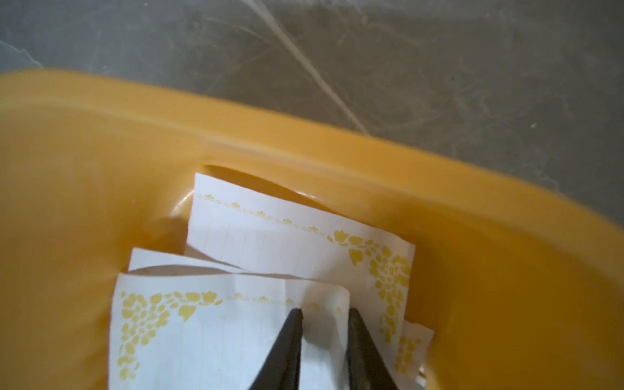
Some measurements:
The Euclidean distance from the gripper fingertips to the paper at <252, 230> is 4.7 centimeters.
